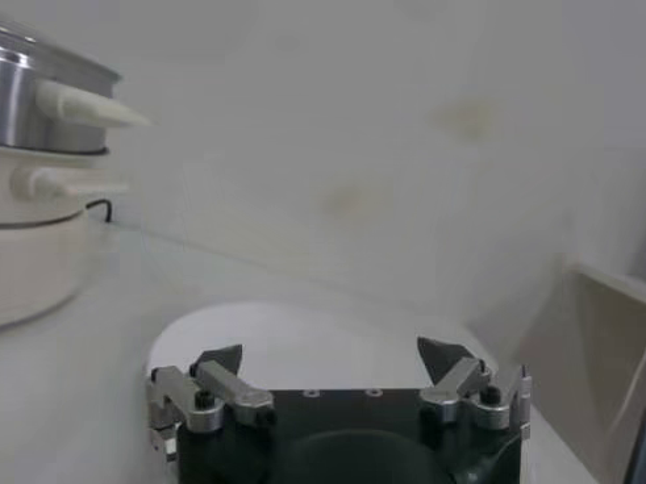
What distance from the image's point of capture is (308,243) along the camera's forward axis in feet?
2.353

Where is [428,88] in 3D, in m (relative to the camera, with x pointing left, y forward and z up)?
(-0.161, 0.674, 0.235)

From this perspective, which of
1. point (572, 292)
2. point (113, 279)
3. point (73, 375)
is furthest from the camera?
point (572, 292)

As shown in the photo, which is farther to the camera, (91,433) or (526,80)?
(526,80)

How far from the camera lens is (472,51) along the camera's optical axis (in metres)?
0.664

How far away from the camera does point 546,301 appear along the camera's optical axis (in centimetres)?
73.6

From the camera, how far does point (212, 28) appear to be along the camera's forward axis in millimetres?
667

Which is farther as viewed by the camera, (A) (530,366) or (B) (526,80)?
(A) (530,366)

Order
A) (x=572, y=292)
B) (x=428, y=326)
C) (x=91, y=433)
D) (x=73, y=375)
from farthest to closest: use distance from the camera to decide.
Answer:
(x=572, y=292) > (x=428, y=326) > (x=73, y=375) > (x=91, y=433)

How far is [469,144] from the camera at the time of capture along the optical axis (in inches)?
27.11

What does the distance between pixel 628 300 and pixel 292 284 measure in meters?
0.562

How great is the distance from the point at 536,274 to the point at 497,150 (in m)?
0.215

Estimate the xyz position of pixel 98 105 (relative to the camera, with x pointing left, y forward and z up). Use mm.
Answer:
(161, 307, 97)

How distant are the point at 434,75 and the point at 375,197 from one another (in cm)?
20.5

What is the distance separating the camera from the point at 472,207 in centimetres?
70.7

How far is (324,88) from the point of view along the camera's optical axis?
2.215 feet

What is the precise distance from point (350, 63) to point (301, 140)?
0.446 ft

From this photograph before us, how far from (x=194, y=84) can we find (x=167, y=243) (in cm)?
25.4

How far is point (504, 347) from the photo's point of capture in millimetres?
750

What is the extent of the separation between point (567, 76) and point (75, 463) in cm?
76.8

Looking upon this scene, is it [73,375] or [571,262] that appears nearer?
[73,375]

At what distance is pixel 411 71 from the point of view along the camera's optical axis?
0.669 m

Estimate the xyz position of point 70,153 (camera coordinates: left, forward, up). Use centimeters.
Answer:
(19.9, 33.8, 7.0)
